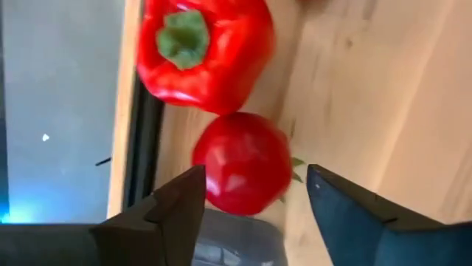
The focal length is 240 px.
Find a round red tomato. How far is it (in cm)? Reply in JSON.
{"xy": [241, 152], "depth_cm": 12.9}
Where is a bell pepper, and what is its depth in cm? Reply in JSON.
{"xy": [205, 45], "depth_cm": 11.2}
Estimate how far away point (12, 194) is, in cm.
142.1
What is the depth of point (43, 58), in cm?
115.8
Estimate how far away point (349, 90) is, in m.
0.17
